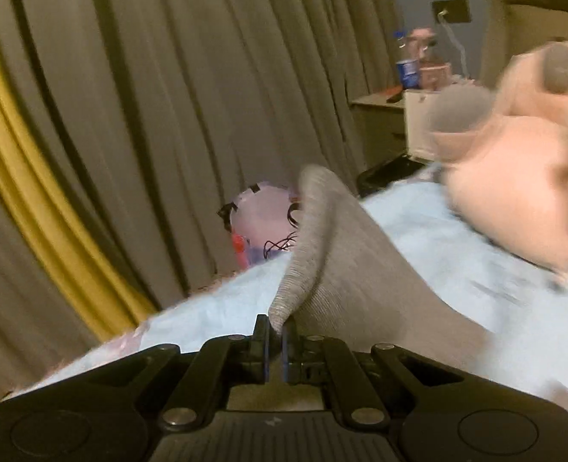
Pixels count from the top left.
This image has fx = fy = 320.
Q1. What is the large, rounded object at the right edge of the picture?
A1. It appears to be a pink plush toy.

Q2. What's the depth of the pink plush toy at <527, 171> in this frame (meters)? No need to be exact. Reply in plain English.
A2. Maybe 0.26 metres.

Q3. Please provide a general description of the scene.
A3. A black gripper at the bottom of the view appears to be holding up a piece of greyish-brown fabric above a bed with a light blue sheet. A pink plush toy rests on the right, and grey and yellow curtains hang on the left. A small cabinet with a bottle on it stands in the background.

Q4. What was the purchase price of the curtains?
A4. The photo cannot show that.

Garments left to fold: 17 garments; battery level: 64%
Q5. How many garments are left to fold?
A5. 17 garments.

